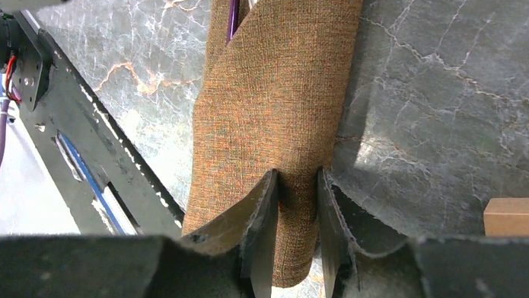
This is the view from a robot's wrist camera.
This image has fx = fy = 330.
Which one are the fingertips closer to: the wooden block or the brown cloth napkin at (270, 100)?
the brown cloth napkin

